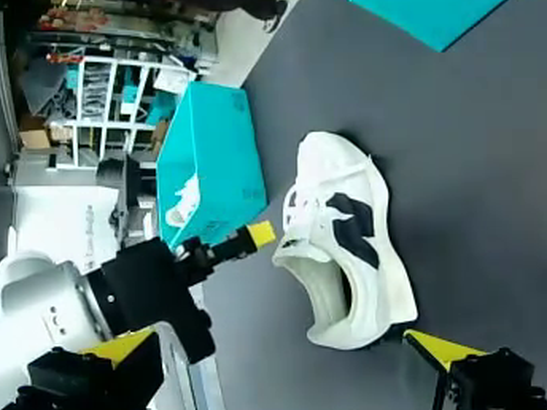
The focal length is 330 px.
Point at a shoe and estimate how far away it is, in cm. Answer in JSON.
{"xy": [337, 248], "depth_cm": 35.6}
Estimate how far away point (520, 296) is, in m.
0.250
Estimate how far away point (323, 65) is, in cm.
50.4
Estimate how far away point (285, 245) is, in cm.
38.6
